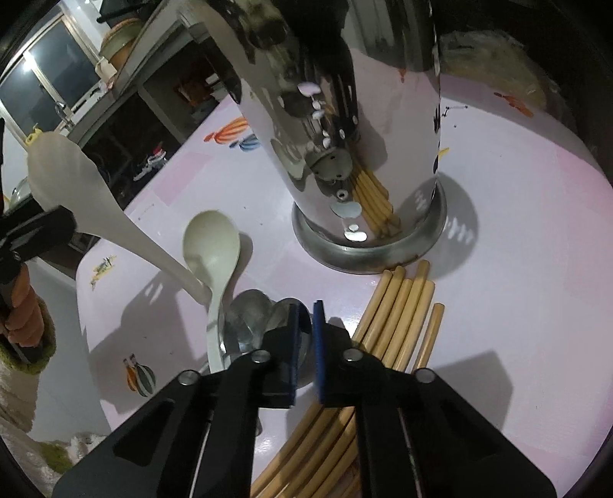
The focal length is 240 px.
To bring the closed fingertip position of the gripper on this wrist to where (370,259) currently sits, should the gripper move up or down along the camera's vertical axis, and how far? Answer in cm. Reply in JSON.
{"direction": "up", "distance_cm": 3.2}

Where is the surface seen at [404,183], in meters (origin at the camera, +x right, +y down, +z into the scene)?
(0.048, -0.033, 0.101)

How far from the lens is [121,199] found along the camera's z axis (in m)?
1.21

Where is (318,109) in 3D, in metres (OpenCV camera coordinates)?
(0.005, -0.048, 0.068)

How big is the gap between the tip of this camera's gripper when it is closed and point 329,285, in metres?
0.04

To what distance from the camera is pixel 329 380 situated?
6.8 centimetres

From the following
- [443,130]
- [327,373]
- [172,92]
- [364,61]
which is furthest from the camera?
[172,92]

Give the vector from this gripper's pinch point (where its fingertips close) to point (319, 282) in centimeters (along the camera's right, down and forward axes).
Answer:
(1.0, -1.6, 3.2)

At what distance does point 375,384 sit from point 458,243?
0.12 metres

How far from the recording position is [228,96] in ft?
1.30

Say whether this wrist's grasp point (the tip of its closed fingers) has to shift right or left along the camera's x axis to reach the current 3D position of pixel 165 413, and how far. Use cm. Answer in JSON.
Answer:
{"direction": "left", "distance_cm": 4.4}

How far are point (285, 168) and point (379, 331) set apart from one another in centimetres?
10.2

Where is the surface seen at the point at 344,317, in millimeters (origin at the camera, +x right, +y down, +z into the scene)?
(26, 41, 144)

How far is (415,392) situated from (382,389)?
0.040ft

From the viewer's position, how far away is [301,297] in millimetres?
160

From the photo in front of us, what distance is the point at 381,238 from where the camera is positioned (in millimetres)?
136

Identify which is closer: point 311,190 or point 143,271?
point 311,190

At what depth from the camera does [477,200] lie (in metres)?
0.14

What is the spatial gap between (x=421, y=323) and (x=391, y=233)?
0.185 ft

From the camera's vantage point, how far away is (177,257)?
22.7cm

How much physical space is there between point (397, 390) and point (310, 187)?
0.09 meters

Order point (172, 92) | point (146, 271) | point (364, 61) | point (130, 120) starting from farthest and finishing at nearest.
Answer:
point (130, 120)
point (172, 92)
point (146, 271)
point (364, 61)

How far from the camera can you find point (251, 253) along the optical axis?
193 millimetres

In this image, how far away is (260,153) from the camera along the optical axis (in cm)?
26.2

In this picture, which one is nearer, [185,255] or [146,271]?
[185,255]

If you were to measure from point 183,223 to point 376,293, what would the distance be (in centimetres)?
22.7

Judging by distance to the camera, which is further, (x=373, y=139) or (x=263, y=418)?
(x=263, y=418)
